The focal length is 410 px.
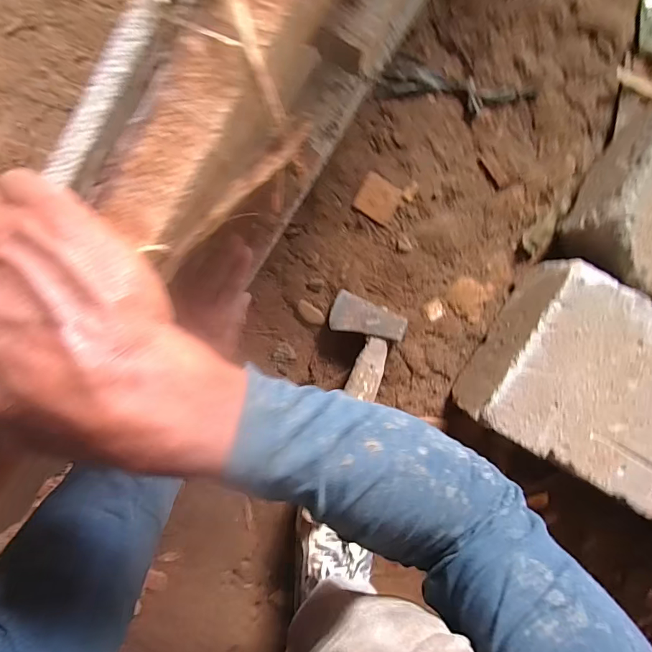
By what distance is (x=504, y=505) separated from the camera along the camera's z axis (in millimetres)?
236

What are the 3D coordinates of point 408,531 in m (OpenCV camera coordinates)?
(0.046, 0.114, 0.223)

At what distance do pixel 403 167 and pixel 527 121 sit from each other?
0.162 meters

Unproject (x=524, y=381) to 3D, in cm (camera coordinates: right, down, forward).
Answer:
(20.9, 6.0, 43.7)

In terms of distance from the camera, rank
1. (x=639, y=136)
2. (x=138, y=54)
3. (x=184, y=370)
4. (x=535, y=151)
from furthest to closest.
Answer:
(x=535, y=151) > (x=639, y=136) > (x=138, y=54) > (x=184, y=370)

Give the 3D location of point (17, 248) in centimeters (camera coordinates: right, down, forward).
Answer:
(-11.2, -2.8, 14.8)

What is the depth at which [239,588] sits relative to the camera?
1.796ft

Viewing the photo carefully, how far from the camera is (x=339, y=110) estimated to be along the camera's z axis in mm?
455

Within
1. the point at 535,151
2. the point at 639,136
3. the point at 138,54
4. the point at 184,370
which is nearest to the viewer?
the point at 184,370

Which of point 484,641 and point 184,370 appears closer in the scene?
point 184,370

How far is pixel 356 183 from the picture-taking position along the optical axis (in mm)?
498

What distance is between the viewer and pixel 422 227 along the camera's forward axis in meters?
0.512

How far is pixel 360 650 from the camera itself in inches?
7.33

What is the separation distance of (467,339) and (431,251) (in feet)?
0.397

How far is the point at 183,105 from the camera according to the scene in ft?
0.593

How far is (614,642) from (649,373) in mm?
362

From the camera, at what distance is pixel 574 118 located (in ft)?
1.685

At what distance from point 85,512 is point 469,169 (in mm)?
528

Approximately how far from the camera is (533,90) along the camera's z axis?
50.9 cm

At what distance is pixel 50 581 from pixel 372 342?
1.208ft

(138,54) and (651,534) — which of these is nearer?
(138,54)

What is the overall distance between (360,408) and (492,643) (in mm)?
125

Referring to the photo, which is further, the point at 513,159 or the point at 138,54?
the point at 513,159
